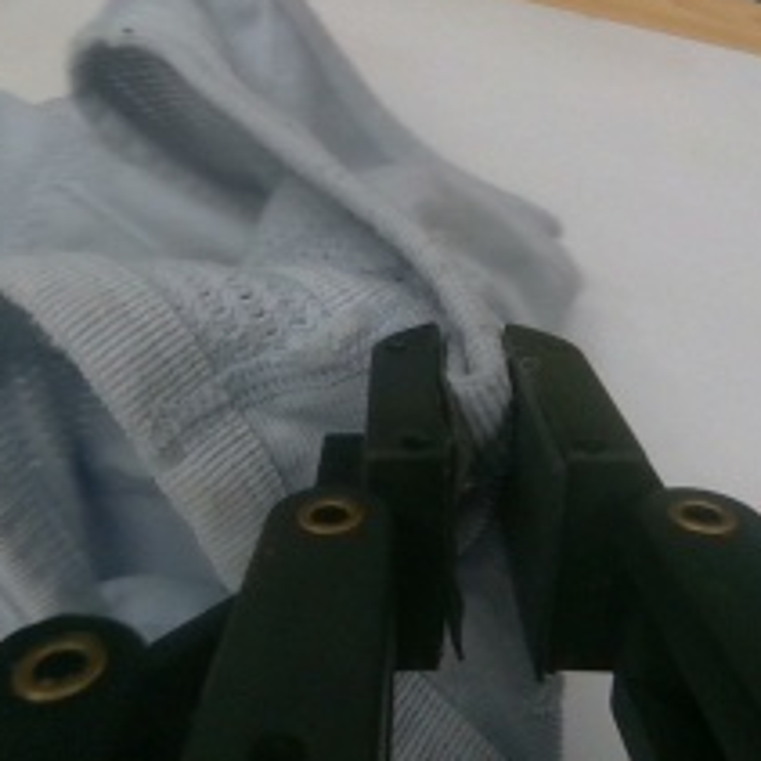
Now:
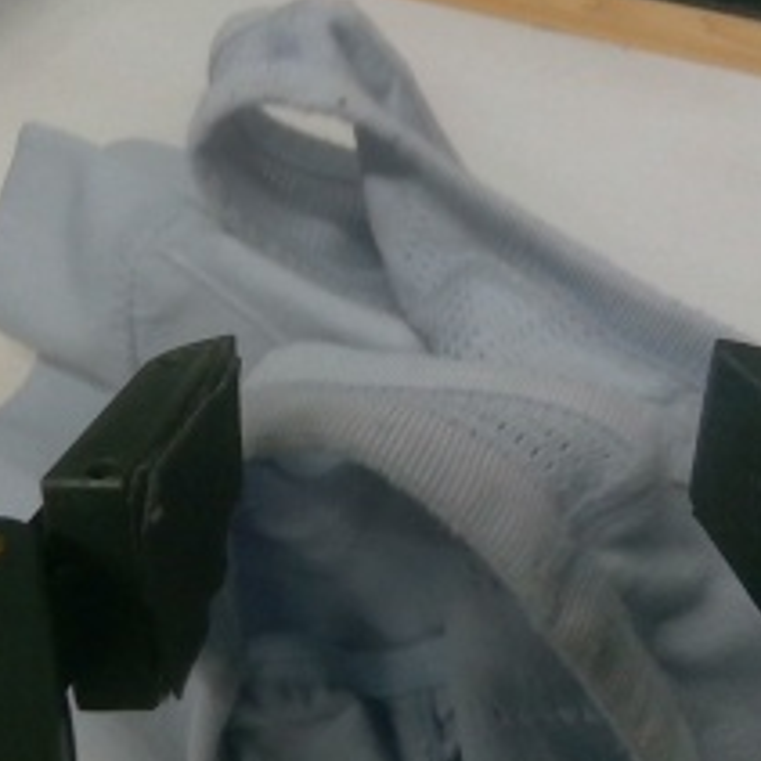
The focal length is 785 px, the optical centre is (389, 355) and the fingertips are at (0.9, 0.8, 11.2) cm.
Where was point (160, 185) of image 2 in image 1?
[65, 125]
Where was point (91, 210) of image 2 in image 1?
out of view
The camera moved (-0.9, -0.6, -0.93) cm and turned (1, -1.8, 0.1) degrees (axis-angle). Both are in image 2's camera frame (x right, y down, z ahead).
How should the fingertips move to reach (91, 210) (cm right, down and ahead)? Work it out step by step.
Match in image 1: out of view, so can't triangulate
Estimated depth ≈ 20.4 cm
Right of the camera = (x − centre x) × depth / focal length = (91 − 389) × 20.4 / 785 = -7.7 cm
Down from the camera = (y − centre y) × depth / focal length = (210 − 355) × 20.4 / 785 = -3.8 cm
From the fingertips = (right, down, depth) − fingertips = (-7.7, -3.8, 20.4) − (0.9, 0.8, 11.2) = (-8.6, -4.6, 9.2) cm
Between the fingers? no
